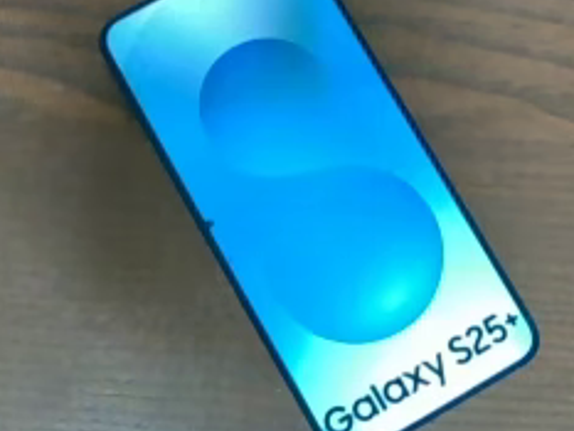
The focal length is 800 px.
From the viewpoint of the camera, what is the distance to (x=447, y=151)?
0.879 ft

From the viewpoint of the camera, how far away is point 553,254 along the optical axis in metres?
0.265

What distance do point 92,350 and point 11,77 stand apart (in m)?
0.094

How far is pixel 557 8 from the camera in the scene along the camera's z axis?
280 millimetres

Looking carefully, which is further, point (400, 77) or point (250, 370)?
point (400, 77)

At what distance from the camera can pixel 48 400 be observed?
0.800ft

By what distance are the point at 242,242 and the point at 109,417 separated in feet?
0.224

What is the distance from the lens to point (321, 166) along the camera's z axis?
25.4 centimetres

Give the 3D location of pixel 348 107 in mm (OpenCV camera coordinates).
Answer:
(19, -34, 258)

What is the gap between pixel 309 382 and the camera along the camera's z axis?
0.800ft

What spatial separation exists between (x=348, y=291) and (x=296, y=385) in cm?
3.3

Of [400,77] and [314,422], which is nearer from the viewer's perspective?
[314,422]

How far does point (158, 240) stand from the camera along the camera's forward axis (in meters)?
0.255

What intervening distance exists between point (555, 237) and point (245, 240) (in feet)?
0.335

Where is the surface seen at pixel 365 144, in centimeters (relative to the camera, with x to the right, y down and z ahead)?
(2.5, -2.2, 25.6)

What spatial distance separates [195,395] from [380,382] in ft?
0.188

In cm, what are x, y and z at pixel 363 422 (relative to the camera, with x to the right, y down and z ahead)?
(2.3, 6.3, 24.3)

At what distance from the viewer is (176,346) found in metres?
0.250

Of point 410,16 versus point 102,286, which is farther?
point 410,16

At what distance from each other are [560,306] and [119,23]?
6.65 inches

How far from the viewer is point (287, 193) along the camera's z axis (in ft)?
0.826
